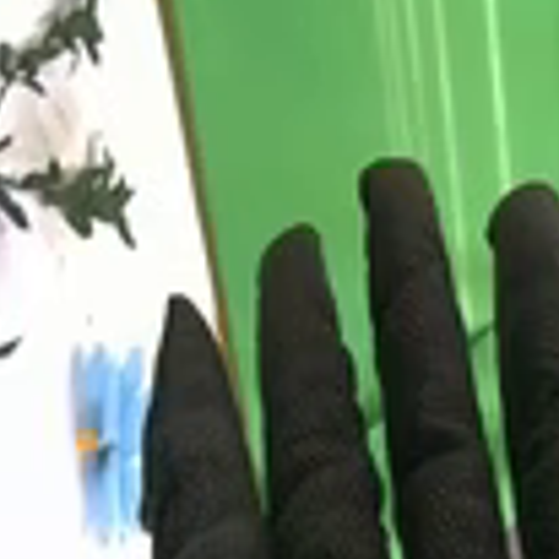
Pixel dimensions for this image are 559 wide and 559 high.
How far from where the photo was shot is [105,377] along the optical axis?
30.2 cm

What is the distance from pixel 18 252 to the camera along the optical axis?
0.253 metres

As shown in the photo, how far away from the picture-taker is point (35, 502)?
0.783 feet

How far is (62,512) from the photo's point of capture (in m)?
0.255

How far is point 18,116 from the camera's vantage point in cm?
26.9

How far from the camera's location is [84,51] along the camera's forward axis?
0.348m

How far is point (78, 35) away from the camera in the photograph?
34.5 cm

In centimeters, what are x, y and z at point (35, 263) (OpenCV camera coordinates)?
(-9.5, -0.3, 26.5)

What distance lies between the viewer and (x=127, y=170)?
39.3cm

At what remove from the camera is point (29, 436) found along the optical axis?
0.241m
